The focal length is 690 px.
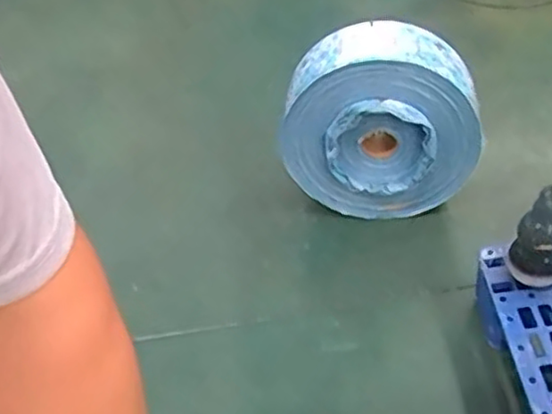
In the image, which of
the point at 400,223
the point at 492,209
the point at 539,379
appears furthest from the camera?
the point at 492,209

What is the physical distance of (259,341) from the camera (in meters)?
1.479

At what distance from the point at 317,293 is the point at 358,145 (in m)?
0.346

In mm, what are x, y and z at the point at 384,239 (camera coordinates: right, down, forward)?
(260, 77, 1622)

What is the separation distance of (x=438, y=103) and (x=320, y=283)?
1.574 feet

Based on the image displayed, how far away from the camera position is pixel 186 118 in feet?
7.179

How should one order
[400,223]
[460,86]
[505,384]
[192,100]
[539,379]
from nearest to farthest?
[539,379], [505,384], [460,86], [400,223], [192,100]

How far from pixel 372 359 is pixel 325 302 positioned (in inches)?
6.97

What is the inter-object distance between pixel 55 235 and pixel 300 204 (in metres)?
1.433

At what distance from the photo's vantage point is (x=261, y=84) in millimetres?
2206

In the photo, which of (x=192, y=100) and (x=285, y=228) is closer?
(x=285, y=228)

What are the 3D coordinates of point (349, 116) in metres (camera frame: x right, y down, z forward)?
(0.160, -0.197, 1.477)

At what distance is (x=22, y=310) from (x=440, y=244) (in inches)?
51.85

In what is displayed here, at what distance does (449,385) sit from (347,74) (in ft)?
2.184

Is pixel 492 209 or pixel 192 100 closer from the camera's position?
pixel 492 209

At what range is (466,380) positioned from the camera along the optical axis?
134.6cm

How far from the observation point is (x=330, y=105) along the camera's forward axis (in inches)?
58.12

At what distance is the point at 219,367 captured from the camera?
143.9cm

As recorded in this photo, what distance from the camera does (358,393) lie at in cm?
133.7

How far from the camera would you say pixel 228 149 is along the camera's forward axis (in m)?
2.017

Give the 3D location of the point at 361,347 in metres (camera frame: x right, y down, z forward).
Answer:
(0.179, 0.290, 1.420)

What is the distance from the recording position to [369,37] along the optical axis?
4.901 ft

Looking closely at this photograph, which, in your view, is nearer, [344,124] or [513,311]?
[513,311]
